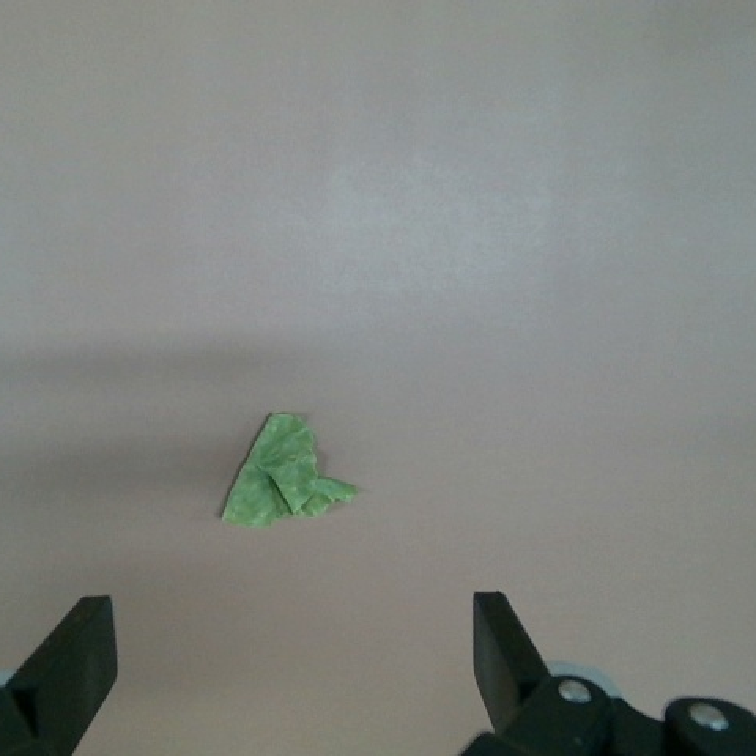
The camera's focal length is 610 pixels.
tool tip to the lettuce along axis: 39.1 cm
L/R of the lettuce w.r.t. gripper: left
